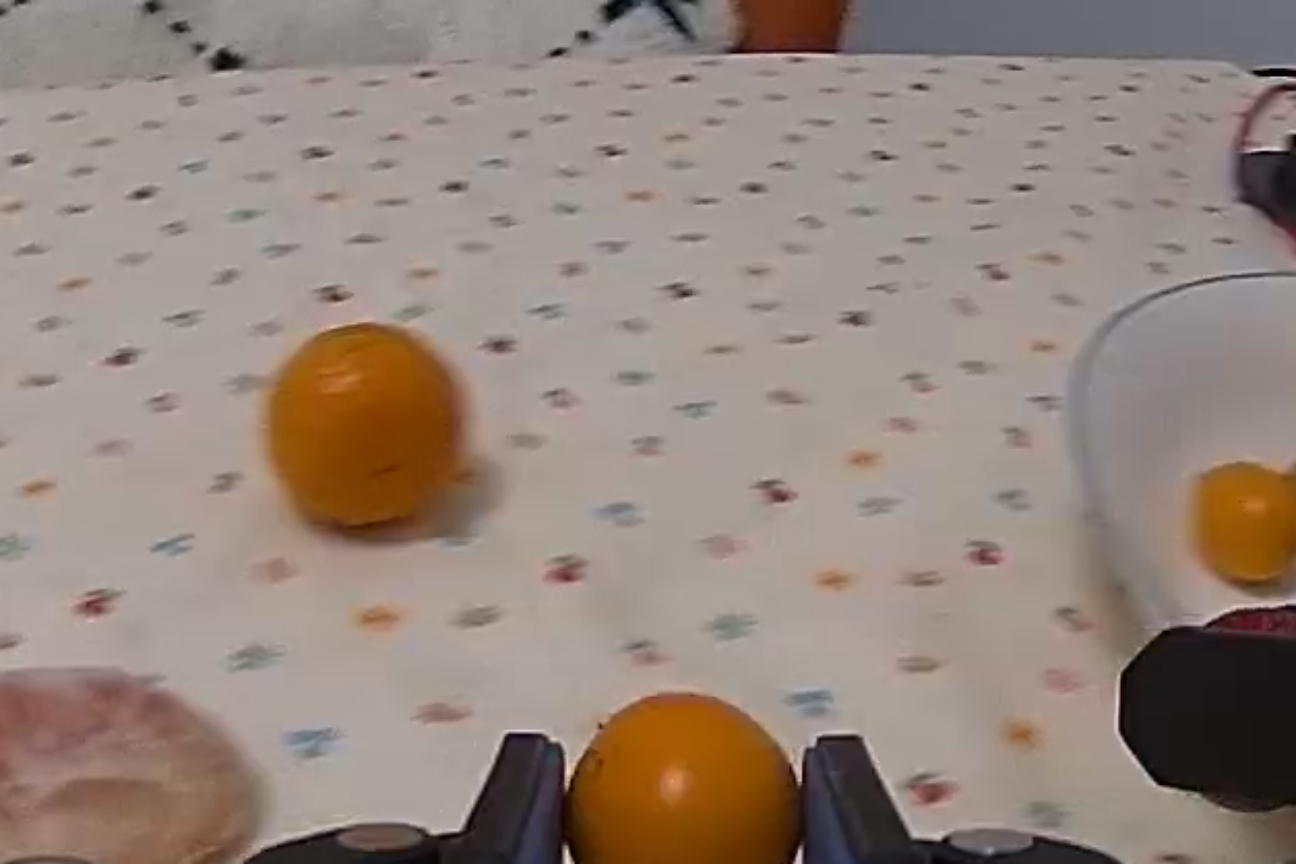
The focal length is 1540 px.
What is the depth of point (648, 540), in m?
0.303
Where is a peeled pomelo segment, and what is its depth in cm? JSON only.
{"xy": [104, 765], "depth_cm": 21.5}
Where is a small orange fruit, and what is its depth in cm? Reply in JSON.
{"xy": [368, 420], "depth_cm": 27.9}
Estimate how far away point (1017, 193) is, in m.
0.473
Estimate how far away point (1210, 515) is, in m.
0.304
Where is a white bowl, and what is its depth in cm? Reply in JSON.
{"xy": [1195, 375], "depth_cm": 33.3}
